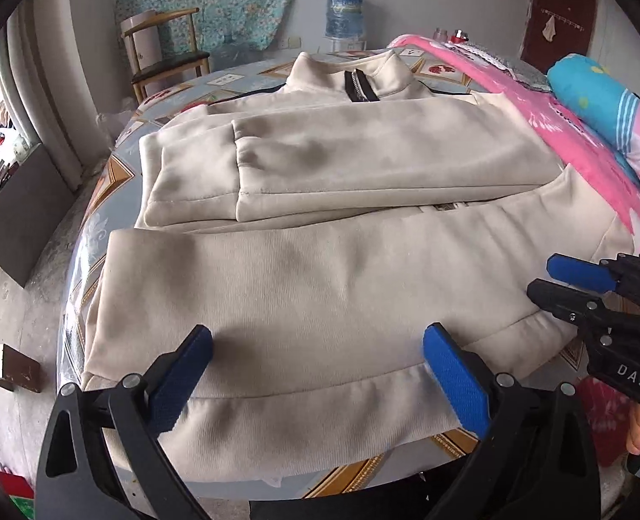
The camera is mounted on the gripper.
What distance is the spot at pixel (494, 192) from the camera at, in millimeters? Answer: Around 176 mm.
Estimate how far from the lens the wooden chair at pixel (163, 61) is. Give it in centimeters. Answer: Around 92.9 cm.
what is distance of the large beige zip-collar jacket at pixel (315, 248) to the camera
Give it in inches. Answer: Around 5.6 in.
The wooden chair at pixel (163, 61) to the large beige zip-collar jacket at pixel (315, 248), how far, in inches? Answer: Around 63.0 in.
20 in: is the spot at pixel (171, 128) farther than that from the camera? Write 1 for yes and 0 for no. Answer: 0
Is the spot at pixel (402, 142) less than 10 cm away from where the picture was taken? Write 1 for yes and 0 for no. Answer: 0
